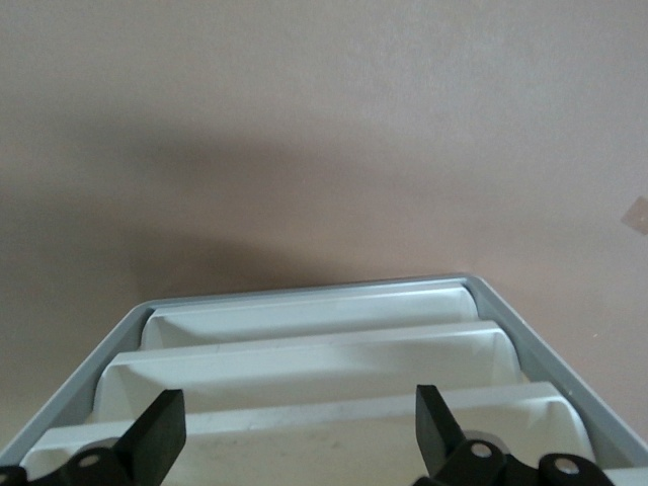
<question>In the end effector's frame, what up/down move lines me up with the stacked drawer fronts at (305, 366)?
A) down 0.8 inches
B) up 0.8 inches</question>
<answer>A) down 0.8 inches</answer>
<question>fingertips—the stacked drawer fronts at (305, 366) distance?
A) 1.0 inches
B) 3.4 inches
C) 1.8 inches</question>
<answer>B) 3.4 inches</answer>
